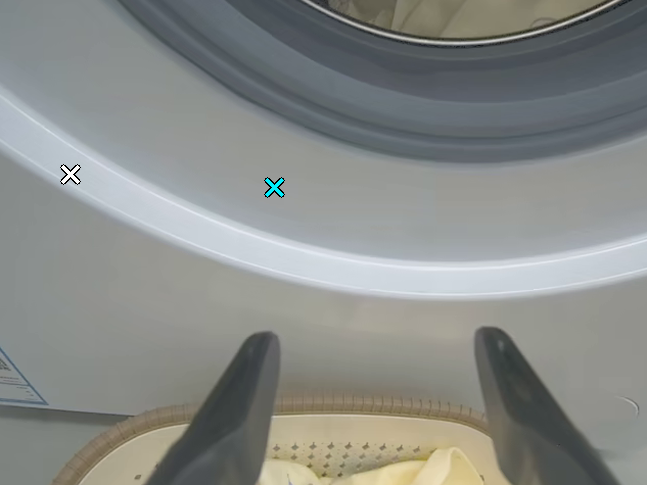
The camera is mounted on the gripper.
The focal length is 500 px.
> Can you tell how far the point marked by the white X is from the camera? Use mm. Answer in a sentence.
The camera is separated from the point marked by the white X by 168 mm.
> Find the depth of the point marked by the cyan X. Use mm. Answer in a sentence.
The distance from the camera to the point marked by the cyan X comes out to 190 mm.
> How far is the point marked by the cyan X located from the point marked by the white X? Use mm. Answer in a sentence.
The point marked by the white X lies at a distance from the point marked by the cyan X of about 67 mm.
